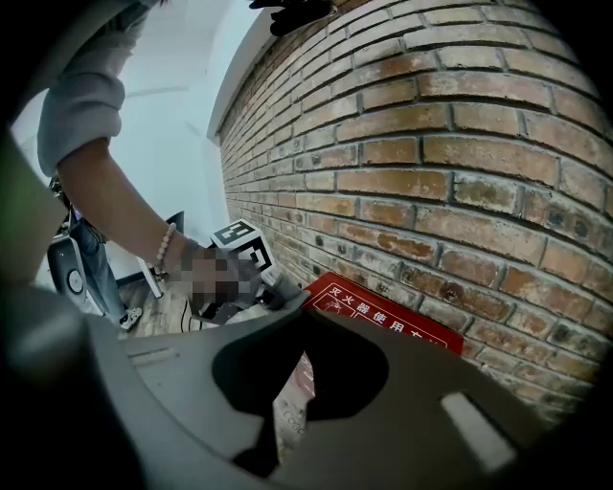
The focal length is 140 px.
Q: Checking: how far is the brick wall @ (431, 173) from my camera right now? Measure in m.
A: Roughly 0.183 m.
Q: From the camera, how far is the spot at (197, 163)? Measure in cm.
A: Approximately 121.9 cm.
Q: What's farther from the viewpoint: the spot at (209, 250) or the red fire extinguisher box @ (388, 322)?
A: Probably the red fire extinguisher box @ (388, 322).
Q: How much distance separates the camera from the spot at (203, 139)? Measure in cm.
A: 117.4 cm or so.
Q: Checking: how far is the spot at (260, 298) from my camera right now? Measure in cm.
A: 24.1 cm, roughly.
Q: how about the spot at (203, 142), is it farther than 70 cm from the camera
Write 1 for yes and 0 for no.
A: 1
